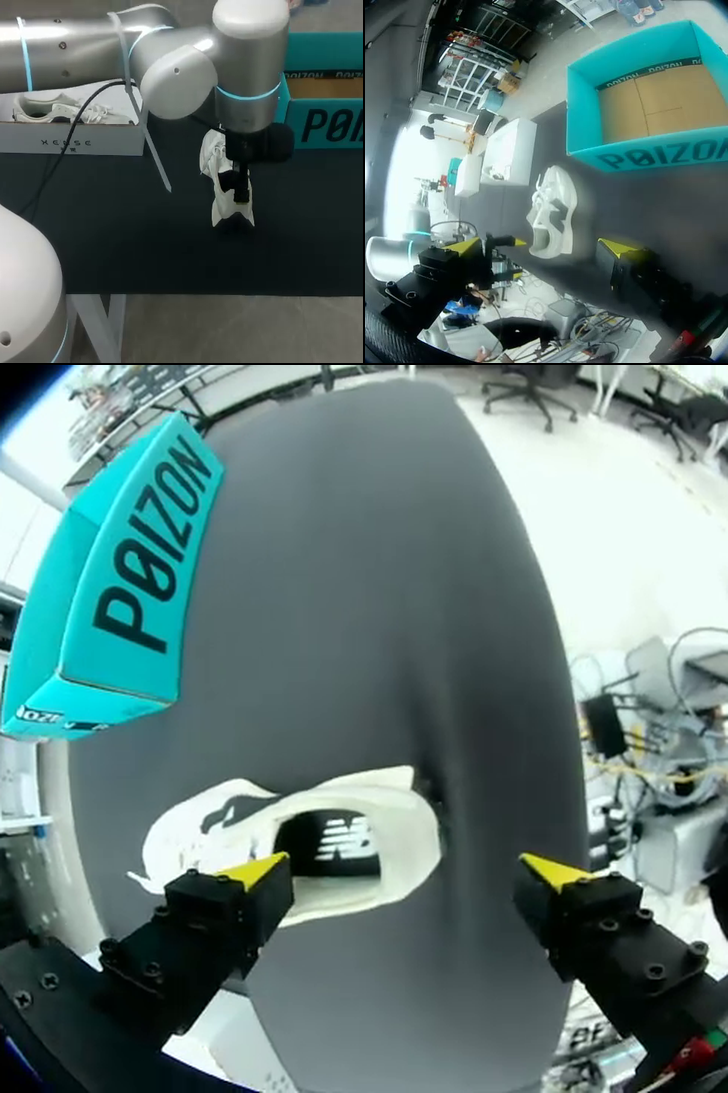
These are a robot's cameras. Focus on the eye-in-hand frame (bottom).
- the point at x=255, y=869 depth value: 9.4 cm.
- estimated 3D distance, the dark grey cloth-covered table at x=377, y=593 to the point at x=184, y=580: 24.1 cm.
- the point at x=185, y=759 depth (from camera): 30.2 cm.
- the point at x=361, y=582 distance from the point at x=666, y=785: 104.2 cm.
